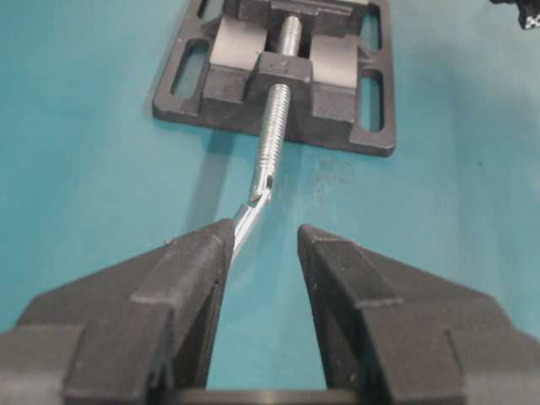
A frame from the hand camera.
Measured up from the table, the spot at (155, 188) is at 0.0 cm.
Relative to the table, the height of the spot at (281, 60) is 5.4 cm.
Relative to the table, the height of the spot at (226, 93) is 2.7 cm.
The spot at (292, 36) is 4.1 cm above the table.
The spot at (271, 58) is 5.4 cm above the table.
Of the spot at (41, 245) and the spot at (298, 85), the spot at (298, 85) is higher.
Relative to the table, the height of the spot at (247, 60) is 2.9 cm.
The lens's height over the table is 26.3 cm.
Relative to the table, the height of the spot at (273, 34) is 2.6 cm.
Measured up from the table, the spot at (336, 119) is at 2.7 cm.
